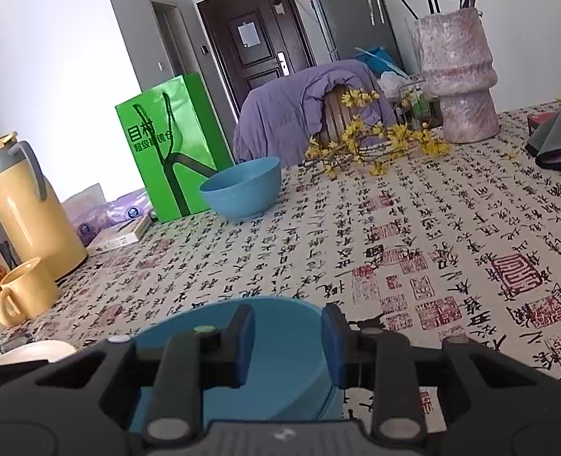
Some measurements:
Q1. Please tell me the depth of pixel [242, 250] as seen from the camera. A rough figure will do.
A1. approx. 58 cm

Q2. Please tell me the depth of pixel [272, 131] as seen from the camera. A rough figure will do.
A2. approx. 140 cm

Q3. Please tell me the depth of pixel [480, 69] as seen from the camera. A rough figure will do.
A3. approx. 60 cm

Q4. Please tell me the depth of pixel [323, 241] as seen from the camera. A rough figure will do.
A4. approx. 51 cm

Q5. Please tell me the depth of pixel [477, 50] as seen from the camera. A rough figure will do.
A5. approx. 58 cm

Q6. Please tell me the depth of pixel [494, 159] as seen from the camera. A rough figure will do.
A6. approx. 56 cm

